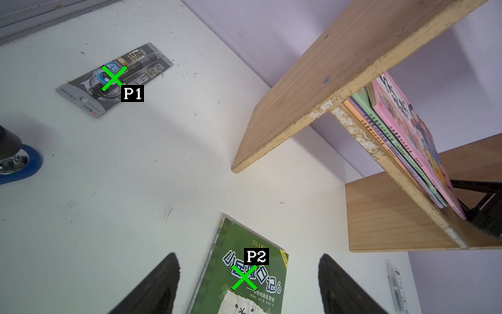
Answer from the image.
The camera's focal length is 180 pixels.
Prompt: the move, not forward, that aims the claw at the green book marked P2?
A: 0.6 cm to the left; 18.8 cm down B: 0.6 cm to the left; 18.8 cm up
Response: A

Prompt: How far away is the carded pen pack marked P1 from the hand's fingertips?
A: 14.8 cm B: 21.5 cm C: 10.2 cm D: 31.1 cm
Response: D

